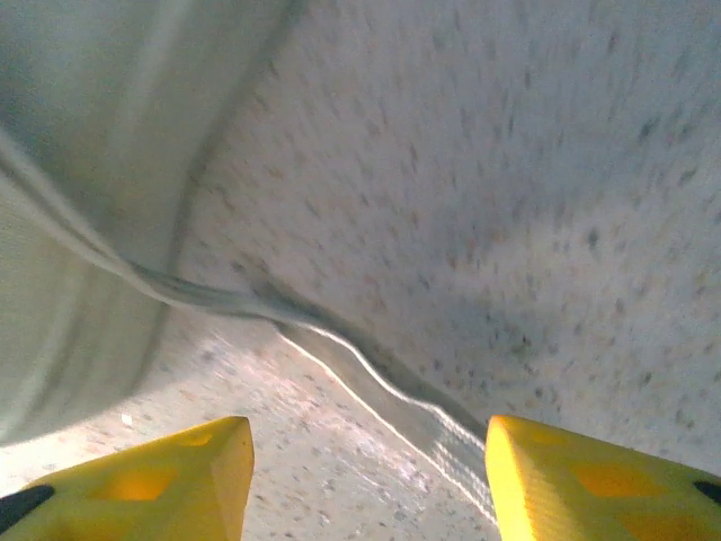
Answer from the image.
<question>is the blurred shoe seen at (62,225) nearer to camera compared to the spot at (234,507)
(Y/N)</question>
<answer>N</answer>
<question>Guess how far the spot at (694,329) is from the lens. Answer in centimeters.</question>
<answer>11.9</answer>
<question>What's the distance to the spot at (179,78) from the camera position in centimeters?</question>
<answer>11.5</answer>
